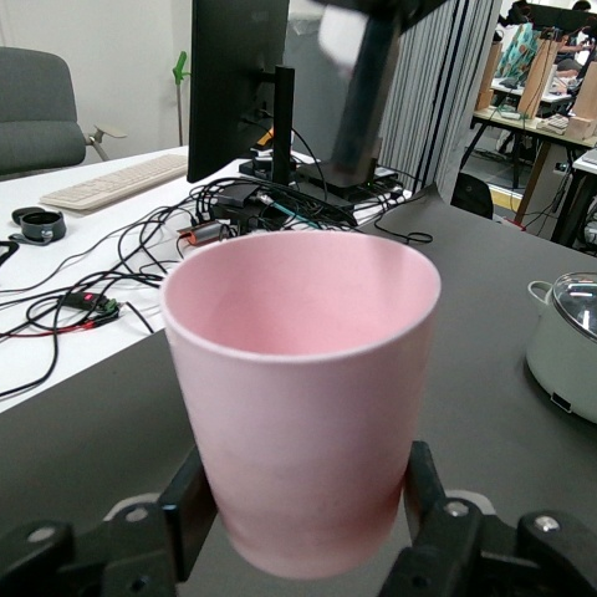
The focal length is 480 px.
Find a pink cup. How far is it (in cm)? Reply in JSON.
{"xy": [301, 330], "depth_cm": 15.7}
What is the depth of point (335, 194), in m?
1.227
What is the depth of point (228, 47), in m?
0.844
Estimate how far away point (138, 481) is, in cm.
52.0
